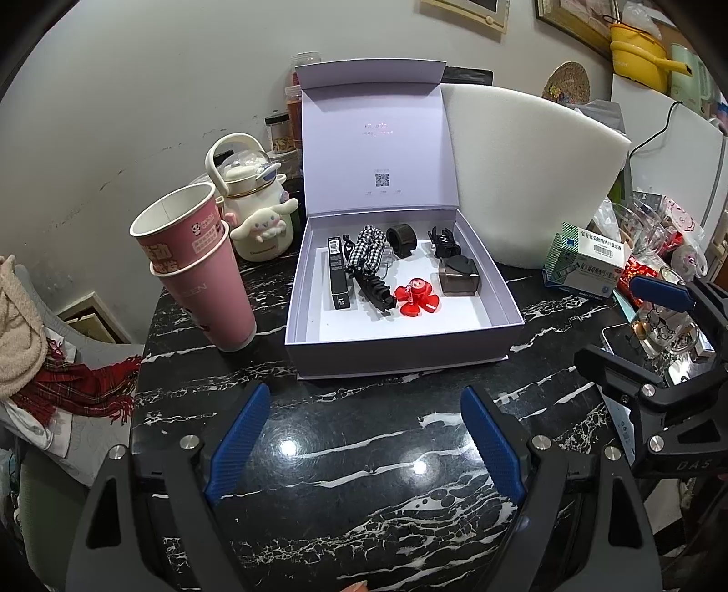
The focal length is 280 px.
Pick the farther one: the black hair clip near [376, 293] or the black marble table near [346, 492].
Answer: The black hair clip
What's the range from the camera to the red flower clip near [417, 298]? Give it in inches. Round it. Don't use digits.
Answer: Thirteen inches
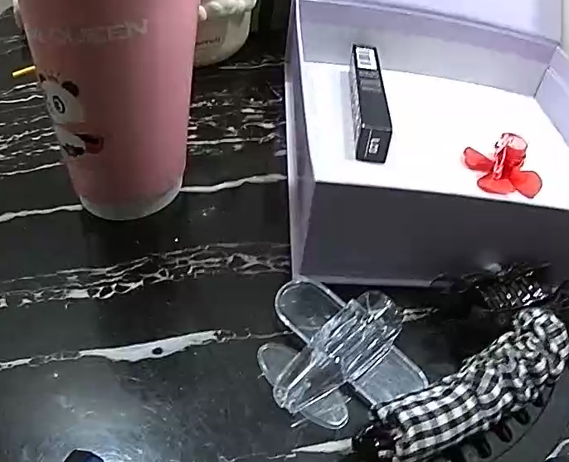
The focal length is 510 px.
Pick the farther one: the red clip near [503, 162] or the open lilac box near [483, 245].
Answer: The red clip
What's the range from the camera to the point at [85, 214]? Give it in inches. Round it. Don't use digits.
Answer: Ten inches
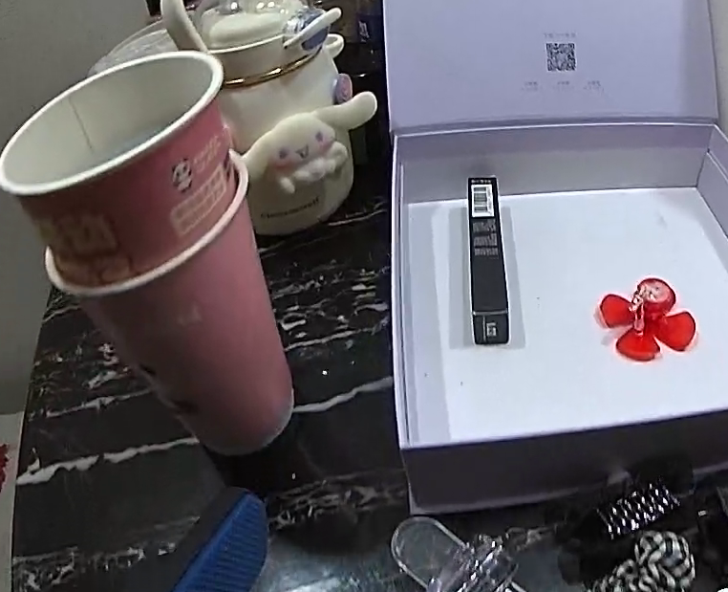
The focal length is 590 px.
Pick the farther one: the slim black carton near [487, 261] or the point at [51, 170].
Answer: The slim black carton near [487, 261]
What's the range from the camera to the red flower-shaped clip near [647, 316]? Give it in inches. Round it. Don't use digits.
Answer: Eleven inches
